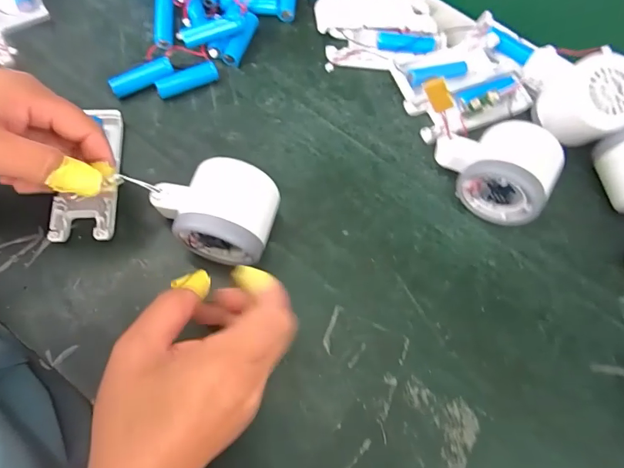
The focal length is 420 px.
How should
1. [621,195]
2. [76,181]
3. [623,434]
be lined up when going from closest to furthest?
[76,181]
[623,434]
[621,195]

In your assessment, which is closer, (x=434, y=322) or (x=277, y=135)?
(x=434, y=322)

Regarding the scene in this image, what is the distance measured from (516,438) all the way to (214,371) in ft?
0.690

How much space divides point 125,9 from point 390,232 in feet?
0.990

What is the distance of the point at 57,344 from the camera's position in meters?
0.265

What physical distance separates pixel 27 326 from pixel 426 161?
12.33 inches

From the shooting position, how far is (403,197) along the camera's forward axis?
0.337 meters

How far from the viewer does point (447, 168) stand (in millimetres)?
343

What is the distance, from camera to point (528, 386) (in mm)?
295

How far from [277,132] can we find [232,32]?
0.299 feet

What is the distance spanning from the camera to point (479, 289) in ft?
1.039

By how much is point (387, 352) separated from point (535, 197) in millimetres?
149

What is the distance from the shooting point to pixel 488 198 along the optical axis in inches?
12.47

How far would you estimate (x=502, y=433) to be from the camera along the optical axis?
0.924ft

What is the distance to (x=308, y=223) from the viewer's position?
31.9 cm

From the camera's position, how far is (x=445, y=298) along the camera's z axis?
0.312 m

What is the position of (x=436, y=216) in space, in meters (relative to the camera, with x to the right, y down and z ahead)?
(0.097, -0.014, 0.335)

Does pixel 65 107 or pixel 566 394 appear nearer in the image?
pixel 65 107

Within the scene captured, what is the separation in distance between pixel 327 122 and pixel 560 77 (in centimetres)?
18.2

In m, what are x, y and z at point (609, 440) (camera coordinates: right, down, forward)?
(0.199, 0.138, 0.288)

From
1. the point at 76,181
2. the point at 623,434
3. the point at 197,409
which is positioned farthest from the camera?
the point at 623,434

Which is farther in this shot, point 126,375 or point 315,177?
point 315,177

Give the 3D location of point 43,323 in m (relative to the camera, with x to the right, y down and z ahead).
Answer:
(-0.176, 0.059, 0.269)
